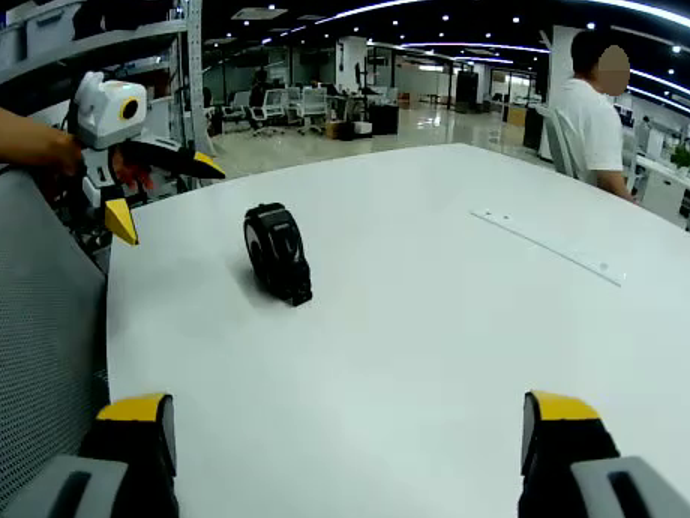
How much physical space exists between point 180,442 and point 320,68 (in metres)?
6.391

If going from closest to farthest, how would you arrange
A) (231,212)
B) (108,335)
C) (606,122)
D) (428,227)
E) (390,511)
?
(390,511)
(108,335)
(428,227)
(231,212)
(606,122)

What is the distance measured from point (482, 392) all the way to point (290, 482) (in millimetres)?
164

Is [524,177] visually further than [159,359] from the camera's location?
Yes

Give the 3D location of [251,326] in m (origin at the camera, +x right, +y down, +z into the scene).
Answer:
(-0.092, 0.067, 0.298)

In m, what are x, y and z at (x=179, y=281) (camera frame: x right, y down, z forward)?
(-0.206, 0.029, 0.357)

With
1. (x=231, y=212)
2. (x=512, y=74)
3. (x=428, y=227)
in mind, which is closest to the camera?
(x=428, y=227)

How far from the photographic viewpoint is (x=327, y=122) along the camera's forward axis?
4.531 m

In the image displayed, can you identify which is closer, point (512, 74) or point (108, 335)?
point (108, 335)

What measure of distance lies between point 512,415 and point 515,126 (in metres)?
6.033

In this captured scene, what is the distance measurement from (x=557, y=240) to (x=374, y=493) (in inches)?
18.95

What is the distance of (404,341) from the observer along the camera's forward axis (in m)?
0.283

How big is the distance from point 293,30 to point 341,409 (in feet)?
21.400

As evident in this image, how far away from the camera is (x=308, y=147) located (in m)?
3.987

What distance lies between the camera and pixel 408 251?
42.0 cm

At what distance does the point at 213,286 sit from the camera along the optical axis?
353mm

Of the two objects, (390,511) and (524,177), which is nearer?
(390,511)

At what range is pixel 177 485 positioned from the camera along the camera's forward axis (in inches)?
6.07

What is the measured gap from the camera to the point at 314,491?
0.164 m

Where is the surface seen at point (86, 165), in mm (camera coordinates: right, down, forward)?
(-280, -97, 246)

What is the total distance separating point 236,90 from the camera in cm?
507.2

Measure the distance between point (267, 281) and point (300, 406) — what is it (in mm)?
149

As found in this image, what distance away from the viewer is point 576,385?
0.715 ft
